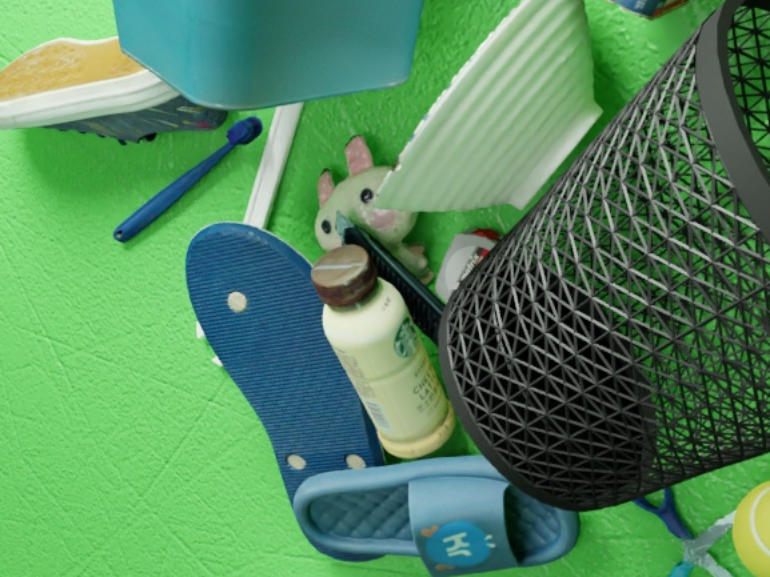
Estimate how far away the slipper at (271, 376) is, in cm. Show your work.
Edges: (224, 222), (323, 473)
Physical span across the line of sight ~ 20.0 cm
Apparent span = sqrt((323 - 224)**2 + (473 - 222)**2) = 270 px
Focal length ~ 1220 px
Depth = focal length * physical span / apparent span = 1220 * 20.0 / 270 = 90.4 cm
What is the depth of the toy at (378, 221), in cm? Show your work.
Edges: (353, 136), (426, 282)
Physical span across the line of sight ~ 11.2 cm
Apparent span = sqrt((426 - 353)**2 + (282 - 136)**2) = 163 px
Depth = focal length * physical span / apparent span = 1220 * 11.2 / 163 = 83.8 cm
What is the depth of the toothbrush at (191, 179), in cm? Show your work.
Edges: (114, 238), (259, 119)
Physical span across the line of sight ~ 14.3 cm
Apparent span = sqrt((259 - 114)**2 + (238 - 119)**2) = 188 px
Depth = focal length * physical span / apparent span = 1220 * 14.3 / 188 = 92.8 cm
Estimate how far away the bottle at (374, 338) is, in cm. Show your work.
Edges: (329, 250), (431, 454)
Physical span across the line of sight ~ 15.3 cm
Apparent span = sqrt((431 - 329)**2 + (454 - 250)**2) = 228 px
Depth = focal length * physical span / apparent span = 1220 * 15.3 / 228 = 81.9 cm
